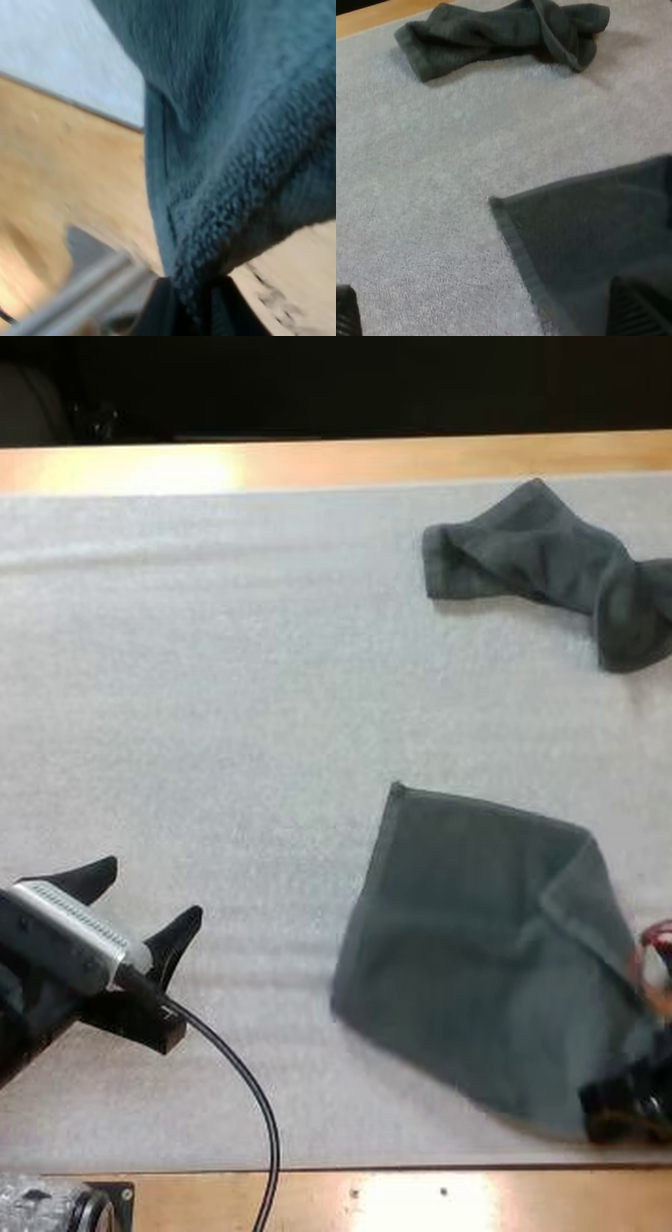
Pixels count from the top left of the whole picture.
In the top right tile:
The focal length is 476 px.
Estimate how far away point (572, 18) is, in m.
0.60
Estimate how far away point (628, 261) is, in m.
0.41
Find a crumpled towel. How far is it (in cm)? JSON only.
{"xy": [503, 35], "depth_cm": 57.5}
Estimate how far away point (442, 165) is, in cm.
48.5
